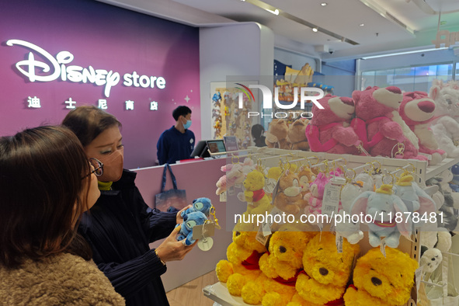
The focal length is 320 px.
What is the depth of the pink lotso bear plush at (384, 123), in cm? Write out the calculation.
Opposite edges: (353, 91), (427, 159)
Physical span ≈ 37.4 cm
Span in pixels = √((427 - 353)² + (159 - 91)²) = 100 px
Depth = focal length · physical span / span in pixels = 320 · 37.4 / 100 = 119.7 cm
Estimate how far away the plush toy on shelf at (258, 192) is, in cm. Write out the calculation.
Opposite edges: (254, 169), (259, 214)
Physical span ≈ 18.3 cm
Span in pixels = √((259 - 254)² + (214 - 169)²) = 45 px
Depth = focal length · physical span / span in pixels = 320 · 18.3 / 45 = 130.1 cm
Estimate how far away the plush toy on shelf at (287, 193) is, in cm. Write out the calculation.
Opposite edges: (289, 171), (289, 214)
Physical span ≈ 16.7 cm
Span in pixels = 214 - 171 = 43 px
Depth = focal length · physical span / span in pixels = 320 · 16.7 / 43 = 124.3 cm
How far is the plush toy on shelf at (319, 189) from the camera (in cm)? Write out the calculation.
Opposite edges: (337, 168), (313, 213)
Physical span ≈ 19.0 cm
Span in pixels = √((337 - 313)² + (213 - 168)²) = 51 px
Depth = focal length · physical span / span in pixels = 320 · 19.0 / 51 = 119.2 cm
